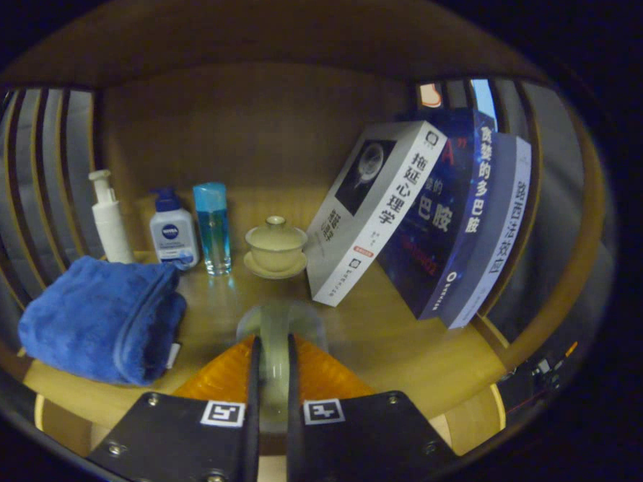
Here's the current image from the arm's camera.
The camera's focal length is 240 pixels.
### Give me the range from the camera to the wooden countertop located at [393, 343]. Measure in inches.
8.6in

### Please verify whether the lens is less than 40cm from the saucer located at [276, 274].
yes

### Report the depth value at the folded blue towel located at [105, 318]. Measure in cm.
12.0cm

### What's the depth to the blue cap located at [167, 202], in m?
0.253m

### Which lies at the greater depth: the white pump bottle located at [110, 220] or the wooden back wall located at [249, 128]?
the wooden back wall

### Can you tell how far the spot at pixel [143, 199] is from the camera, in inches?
11.6in

